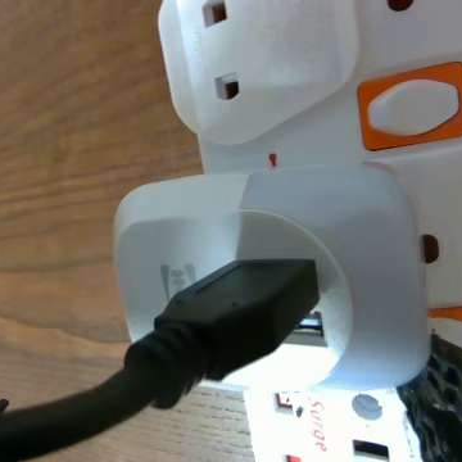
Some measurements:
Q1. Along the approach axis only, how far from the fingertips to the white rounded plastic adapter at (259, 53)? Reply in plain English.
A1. The gripper's remaining advance to be level with the white rounded plastic adapter at (259, 53) is 1.5 in.

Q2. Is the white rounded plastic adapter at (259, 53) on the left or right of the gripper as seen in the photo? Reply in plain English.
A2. To line up with the white rounded plastic adapter at (259, 53), the gripper must shift right.

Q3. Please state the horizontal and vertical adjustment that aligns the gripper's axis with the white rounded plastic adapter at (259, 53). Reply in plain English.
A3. The sideways and vertical offset from the gripper's axis to the white rounded plastic adapter at (259, 53) is 0.8 in right and 2.7 in up.

